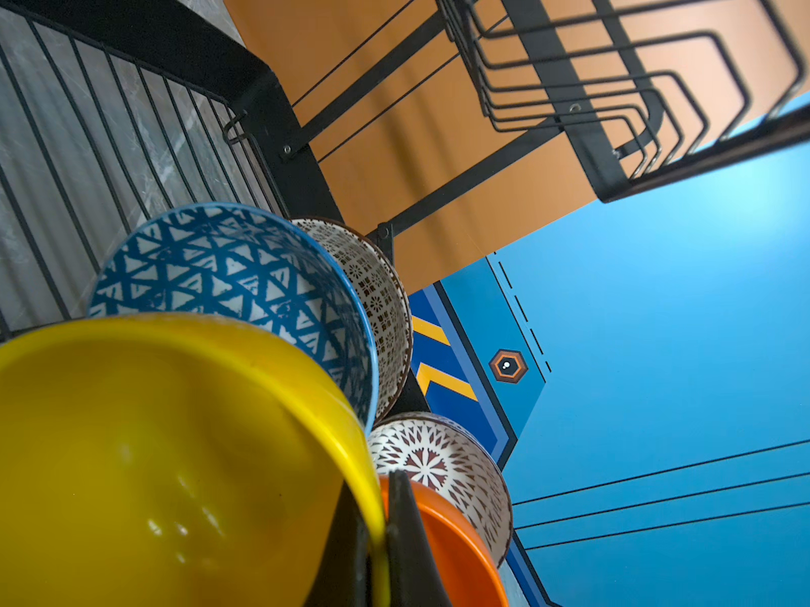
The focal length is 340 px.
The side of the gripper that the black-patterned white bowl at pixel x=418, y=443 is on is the right.
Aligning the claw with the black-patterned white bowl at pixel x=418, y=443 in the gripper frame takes 1 inch right and 4 inches down.
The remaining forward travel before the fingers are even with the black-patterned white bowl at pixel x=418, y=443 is 4 inches.
